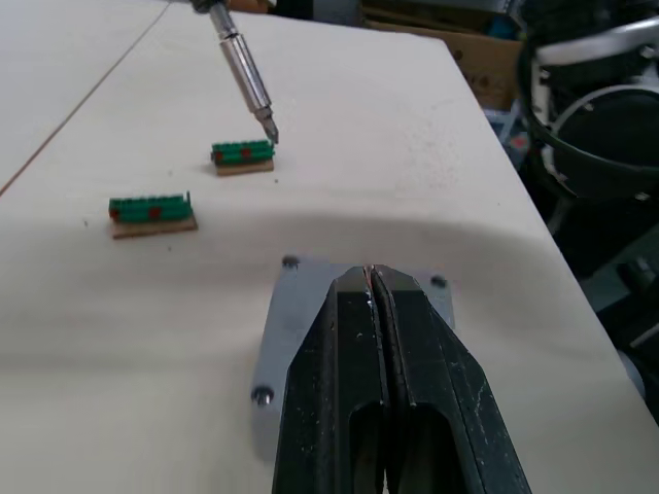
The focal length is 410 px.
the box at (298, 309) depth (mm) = 178
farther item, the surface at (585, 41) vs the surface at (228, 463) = surface at (585, 41)
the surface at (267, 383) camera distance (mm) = 155
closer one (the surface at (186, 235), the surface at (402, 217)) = surface at (186, 235)
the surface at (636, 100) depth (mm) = 217
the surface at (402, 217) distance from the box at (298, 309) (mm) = 145
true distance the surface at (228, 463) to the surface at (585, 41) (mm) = 282
